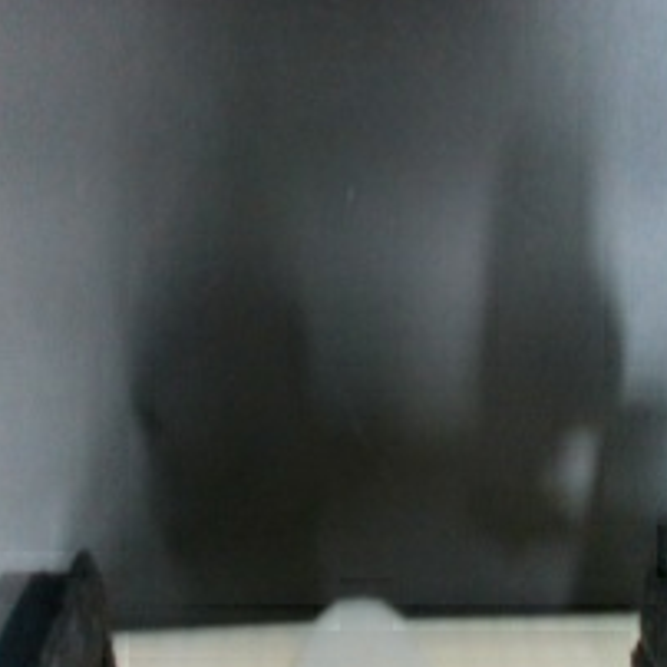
Query: Can you tell how far the surface at (166, 143) is from the camera?
Result: 75 mm
Query: What's the camera depth reading for the surface at (153, 424)?
Result: 89 mm
Query: The surface at (312, 483) is how far from the camera?
Result: 94 mm
